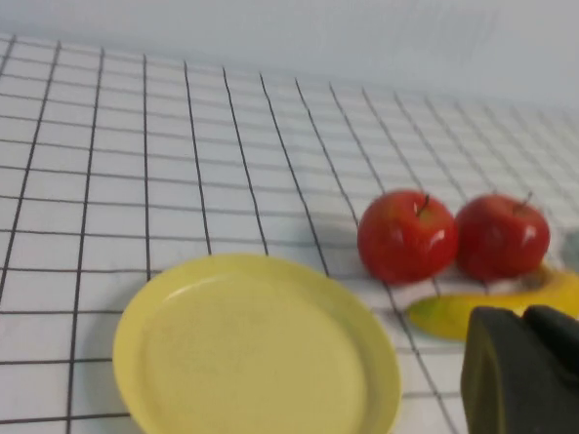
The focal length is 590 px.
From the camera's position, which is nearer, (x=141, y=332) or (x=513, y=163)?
(x=141, y=332)

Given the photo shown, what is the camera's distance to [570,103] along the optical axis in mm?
913

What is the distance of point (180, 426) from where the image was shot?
0.342m

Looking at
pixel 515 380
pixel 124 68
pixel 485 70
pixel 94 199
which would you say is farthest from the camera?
pixel 485 70

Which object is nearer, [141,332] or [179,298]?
[141,332]

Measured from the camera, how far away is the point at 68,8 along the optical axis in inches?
26.52

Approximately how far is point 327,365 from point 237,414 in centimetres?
7.4

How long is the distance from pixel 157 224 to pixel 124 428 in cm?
18.3

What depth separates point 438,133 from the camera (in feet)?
2.387

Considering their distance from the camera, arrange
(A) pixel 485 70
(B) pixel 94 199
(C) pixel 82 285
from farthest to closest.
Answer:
(A) pixel 485 70 > (B) pixel 94 199 > (C) pixel 82 285

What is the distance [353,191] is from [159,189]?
0.191m

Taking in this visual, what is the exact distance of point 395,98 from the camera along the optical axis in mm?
784

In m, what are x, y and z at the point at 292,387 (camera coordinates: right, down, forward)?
(0.002, 0.110, 0.380)

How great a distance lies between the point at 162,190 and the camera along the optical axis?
51.4cm

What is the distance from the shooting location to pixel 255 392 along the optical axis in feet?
1.217

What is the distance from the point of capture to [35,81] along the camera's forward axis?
605 millimetres

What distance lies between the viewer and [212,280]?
43.4 centimetres

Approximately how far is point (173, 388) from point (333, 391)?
103mm

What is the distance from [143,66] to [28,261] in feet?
1.130

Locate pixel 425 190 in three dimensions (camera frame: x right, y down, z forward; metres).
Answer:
(0.140, -0.027, 0.609)

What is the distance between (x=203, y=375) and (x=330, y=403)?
83mm

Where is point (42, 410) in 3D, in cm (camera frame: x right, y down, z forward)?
(-13.9, 10.9, 33.3)

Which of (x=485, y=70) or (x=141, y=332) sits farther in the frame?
(x=485, y=70)
